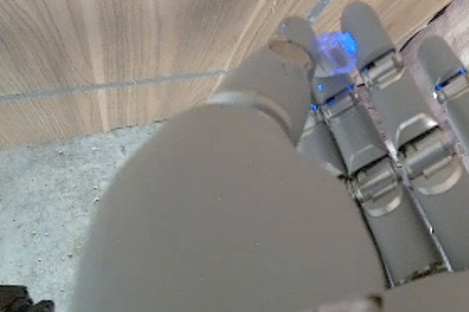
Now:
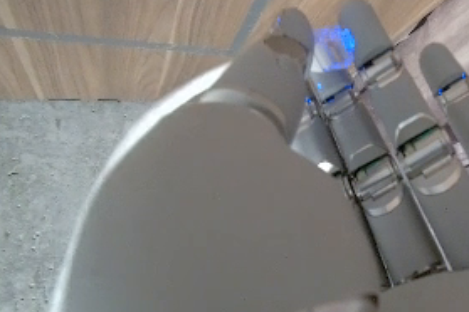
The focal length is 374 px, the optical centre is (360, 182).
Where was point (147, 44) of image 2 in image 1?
[205, 73]
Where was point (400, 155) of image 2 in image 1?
moved
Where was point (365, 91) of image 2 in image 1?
moved
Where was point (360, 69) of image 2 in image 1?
moved
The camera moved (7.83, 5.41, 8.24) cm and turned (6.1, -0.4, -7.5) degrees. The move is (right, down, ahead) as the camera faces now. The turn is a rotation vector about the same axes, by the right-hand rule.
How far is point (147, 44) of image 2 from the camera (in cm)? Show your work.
Same point in image 1: (205, 73)
Lens distortion: small, but non-square pixels can throw off triangulation
Depth: about 53.0 cm
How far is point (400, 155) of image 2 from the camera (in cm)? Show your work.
Same point in image 1: it moved, so can't triangulate
Depth: about 12.2 cm
